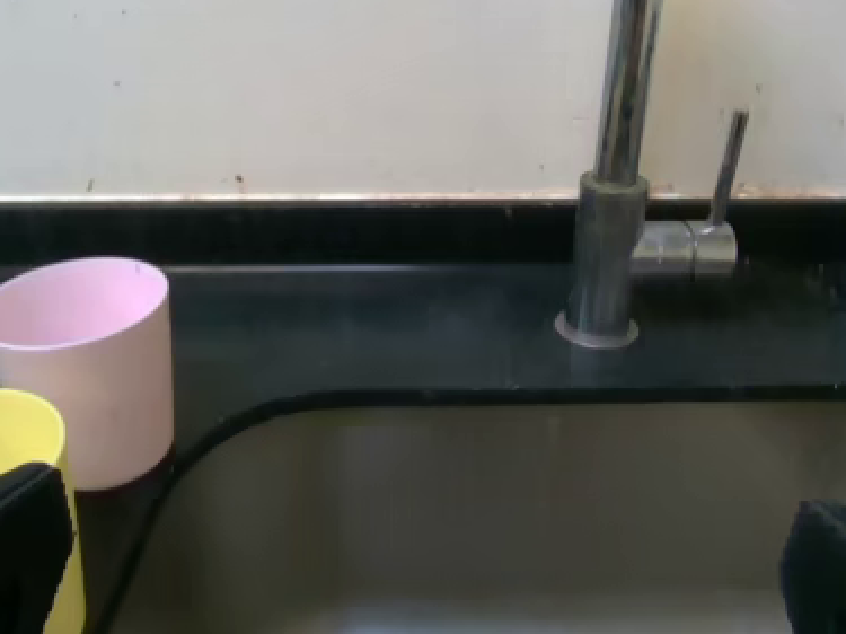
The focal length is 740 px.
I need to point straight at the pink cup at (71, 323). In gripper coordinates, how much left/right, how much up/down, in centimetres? left by 16.2 cm / down by 10.3 cm
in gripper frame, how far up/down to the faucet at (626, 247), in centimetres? down by 10.7 cm
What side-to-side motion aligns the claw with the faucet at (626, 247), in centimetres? right by 10.3 cm
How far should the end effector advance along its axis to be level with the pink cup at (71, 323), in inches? 8.0 in
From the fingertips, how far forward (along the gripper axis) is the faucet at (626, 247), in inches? 11.4 in
